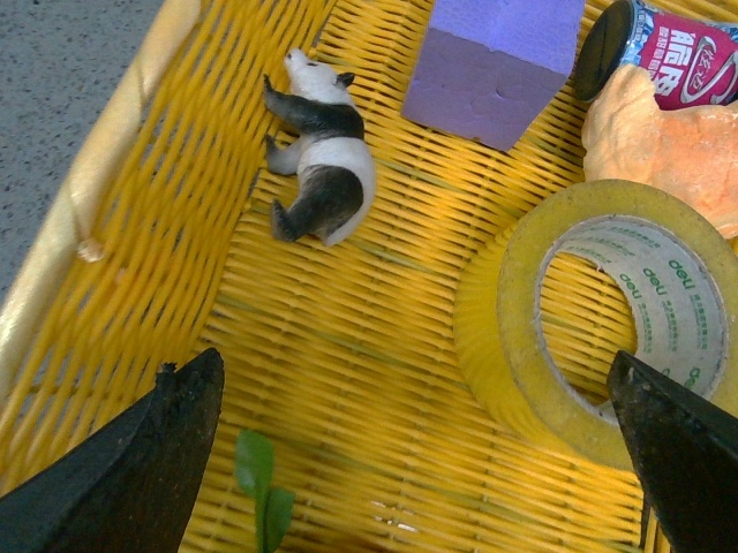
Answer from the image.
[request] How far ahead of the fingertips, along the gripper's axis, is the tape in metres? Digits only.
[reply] 0.088
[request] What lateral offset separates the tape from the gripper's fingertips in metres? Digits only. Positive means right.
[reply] 0.116
